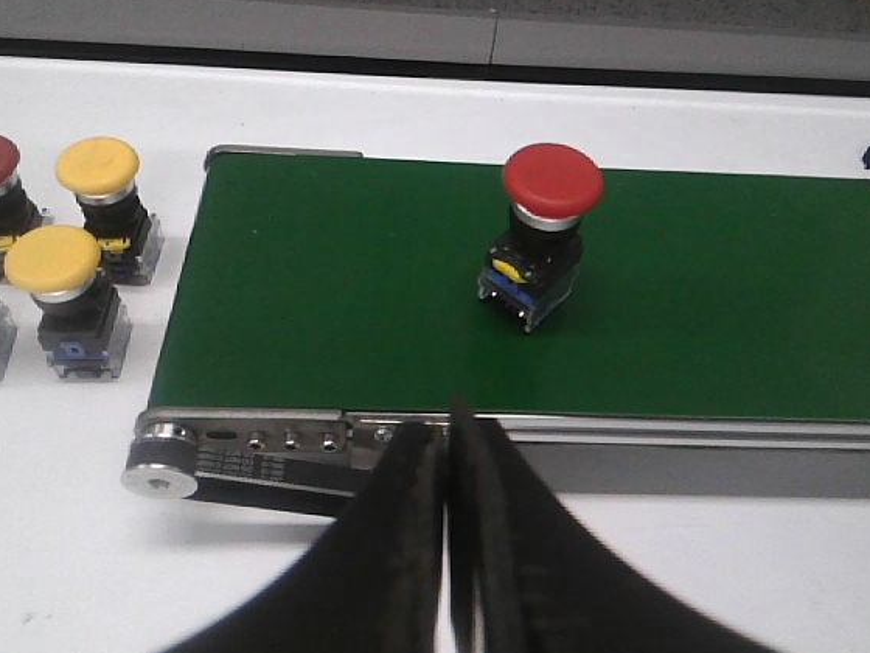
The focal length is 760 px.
For someone standing behind the camera and facing the same way, is the yellow button @ <98, 165> to their right or left of the red button @ <552, 179>? Left.
Which side of the red button @ <552, 179> needs a block so the yellow button @ <98, 165> can't slide sideways into it, right or left, from the camera's view? Left.
